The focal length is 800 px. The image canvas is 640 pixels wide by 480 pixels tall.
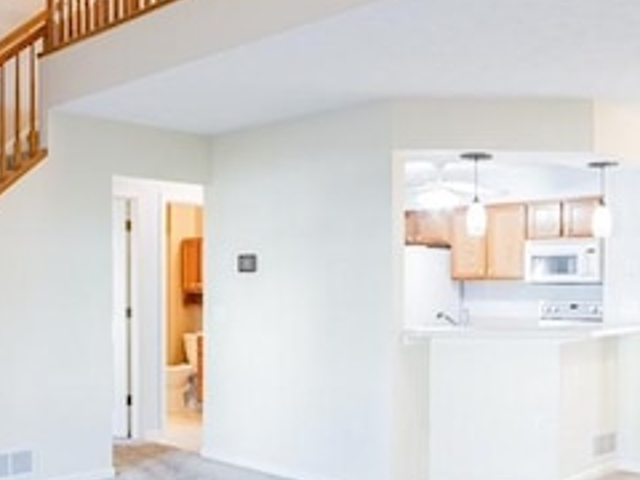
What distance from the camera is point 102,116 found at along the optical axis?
553 centimetres

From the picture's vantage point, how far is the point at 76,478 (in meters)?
5.31

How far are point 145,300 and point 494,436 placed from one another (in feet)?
11.3

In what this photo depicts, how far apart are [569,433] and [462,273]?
3.25 metres

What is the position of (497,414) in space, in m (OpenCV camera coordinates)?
(1.16, 1.14, 5.11)

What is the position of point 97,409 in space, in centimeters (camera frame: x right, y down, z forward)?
(-152, 117, 550)

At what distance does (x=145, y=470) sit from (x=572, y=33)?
4.06 metres

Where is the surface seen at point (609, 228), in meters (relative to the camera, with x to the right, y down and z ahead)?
(2.10, -0.08, 5.76)

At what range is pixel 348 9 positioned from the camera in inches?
131

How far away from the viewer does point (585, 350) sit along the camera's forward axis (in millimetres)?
5389

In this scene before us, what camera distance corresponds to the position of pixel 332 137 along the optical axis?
5297 mm

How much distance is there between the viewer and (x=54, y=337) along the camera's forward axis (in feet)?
17.5

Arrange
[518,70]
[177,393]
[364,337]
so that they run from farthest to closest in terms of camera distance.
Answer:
[177,393], [364,337], [518,70]

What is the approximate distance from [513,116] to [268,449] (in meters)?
2.80

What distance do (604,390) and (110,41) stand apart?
4002mm

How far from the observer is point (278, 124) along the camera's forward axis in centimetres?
564

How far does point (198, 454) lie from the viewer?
6.18 m

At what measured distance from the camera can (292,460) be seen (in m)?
5.43

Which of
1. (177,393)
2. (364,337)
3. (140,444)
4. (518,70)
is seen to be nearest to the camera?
(518,70)

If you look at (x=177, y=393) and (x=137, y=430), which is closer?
(x=137, y=430)

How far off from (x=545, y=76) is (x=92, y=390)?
355 cm

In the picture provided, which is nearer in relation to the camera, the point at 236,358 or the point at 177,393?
the point at 236,358

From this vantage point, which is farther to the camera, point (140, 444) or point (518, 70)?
point (140, 444)
